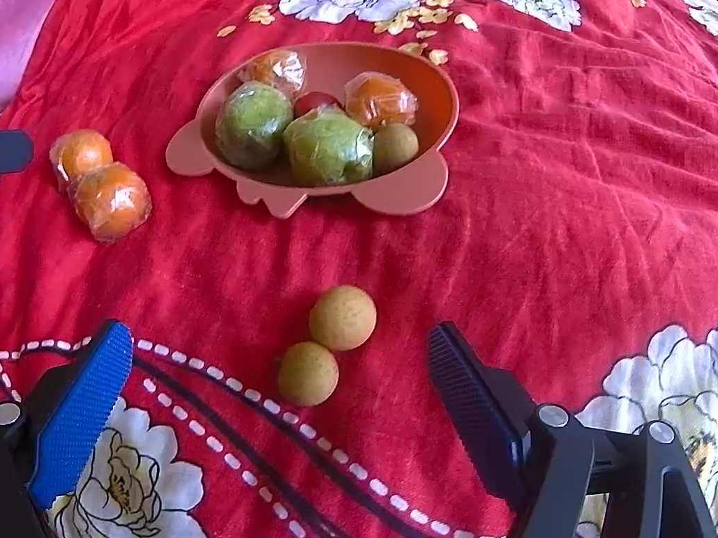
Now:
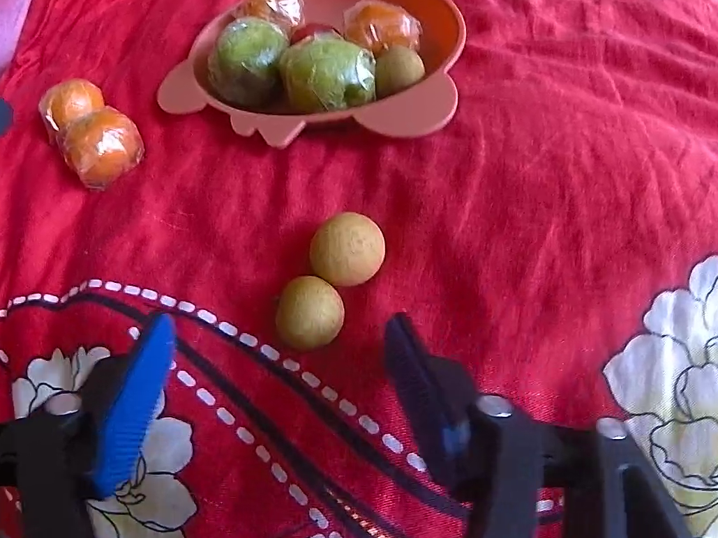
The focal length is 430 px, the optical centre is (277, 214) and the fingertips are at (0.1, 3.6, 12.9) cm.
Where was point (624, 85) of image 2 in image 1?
[605, 158]
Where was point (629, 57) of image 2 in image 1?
[612, 130]
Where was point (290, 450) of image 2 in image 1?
[290, 492]
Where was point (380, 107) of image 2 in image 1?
[376, 184]
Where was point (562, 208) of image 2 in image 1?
[535, 285]
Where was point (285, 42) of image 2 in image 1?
[289, 110]
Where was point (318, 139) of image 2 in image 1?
[318, 210]
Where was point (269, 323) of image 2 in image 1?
[272, 381]
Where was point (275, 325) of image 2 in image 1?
[277, 384]
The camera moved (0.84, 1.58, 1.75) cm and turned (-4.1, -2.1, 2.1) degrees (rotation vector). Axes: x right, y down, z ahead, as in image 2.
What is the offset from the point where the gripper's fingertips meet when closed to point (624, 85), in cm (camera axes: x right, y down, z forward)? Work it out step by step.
In image 1: (605, 158)
Lens distortion: too large to triangulate
Estimated depth ~ 15.7 cm
Right of the camera ~ 17.6 cm
Down from the camera ~ -6.6 cm
From the fingertips = (right, down, depth) - fingertips = (17.6, -6.6, 15.7) - (0.1, 3.6, 12.9) = (17.5, -10.2, 2.8) cm
If I closed now, would that point be between the fingertips? no
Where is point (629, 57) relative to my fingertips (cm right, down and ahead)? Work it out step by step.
In image 1: (612, 130)
Lens distortion: too large to triangulate
Estimated depth ~ 16.4 cm
Right of the camera ~ 19.4 cm
Down from the camera ~ -8.7 cm
From the fingertips = (right, down, depth) - fingertips = (19.4, -8.7, 16.4) - (0.1, 3.6, 12.9) = (19.3, -12.3, 3.5) cm
If I closed now, would that point be between the fingertips? no
